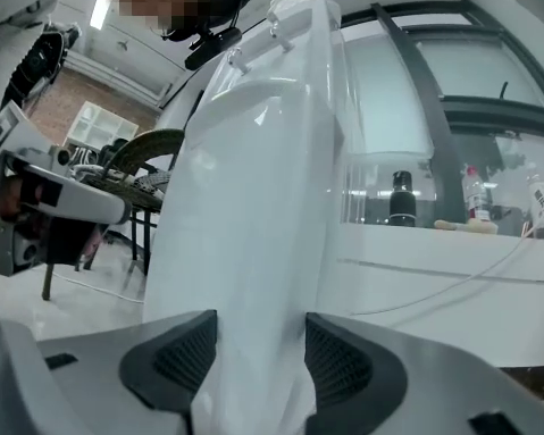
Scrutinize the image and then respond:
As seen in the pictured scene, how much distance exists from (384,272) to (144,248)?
1.089 m

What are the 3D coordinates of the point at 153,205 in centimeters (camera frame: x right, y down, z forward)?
(-41.0, -4.9, 52.3)

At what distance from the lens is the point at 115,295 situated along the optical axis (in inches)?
17.66

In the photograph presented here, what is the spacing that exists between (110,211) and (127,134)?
132.44 inches

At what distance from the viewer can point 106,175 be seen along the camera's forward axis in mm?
359

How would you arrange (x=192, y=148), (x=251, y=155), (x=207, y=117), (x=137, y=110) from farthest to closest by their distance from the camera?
(x=137, y=110) > (x=192, y=148) > (x=207, y=117) > (x=251, y=155)

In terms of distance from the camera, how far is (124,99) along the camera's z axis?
2.181 meters

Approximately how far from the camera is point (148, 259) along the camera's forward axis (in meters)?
0.828

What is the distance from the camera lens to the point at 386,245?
13.63 inches

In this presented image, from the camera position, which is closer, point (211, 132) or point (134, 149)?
point (211, 132)

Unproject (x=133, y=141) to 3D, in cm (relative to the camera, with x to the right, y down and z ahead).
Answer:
(-37.8, -21.9, 37.4)

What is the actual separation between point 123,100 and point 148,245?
10.977 ft

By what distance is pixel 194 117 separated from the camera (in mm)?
165

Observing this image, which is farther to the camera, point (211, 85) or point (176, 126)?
point (176, 126)

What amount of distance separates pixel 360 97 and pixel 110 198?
1221 millimetres

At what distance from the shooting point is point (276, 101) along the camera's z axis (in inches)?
5.25

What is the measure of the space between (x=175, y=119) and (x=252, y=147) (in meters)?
2.727

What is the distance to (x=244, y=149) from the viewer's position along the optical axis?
5.51 inches

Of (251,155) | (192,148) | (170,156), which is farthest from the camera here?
(170,156)

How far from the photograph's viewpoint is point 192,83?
2242 mm

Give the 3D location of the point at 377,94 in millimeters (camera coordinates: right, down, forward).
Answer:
(609, -711, 798)

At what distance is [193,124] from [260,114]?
85 mm
